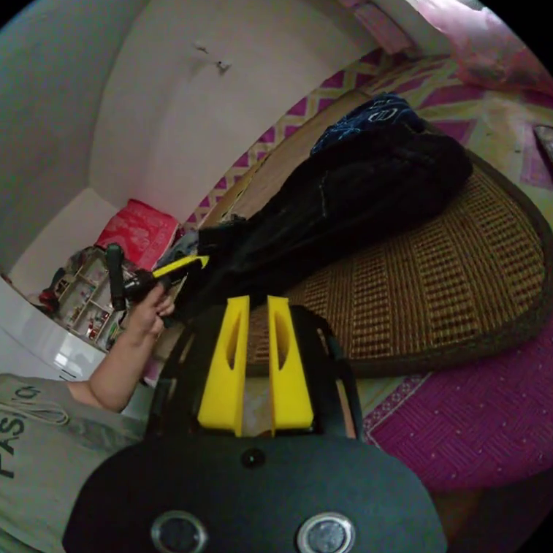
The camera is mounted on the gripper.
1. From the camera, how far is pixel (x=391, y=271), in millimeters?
Roughly 198 millimeters from the viewpoint.
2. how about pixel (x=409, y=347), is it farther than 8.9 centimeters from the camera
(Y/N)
Y
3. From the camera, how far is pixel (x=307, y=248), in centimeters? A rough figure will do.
Its depth is about 27 centimeters.
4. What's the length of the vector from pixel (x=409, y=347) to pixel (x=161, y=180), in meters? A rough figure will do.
Approximately 3.25 meters.
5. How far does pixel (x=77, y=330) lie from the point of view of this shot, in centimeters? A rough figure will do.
Close to 203 centimeters.
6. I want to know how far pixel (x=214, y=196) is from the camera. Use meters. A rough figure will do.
Its depth is about 2.57 meters.
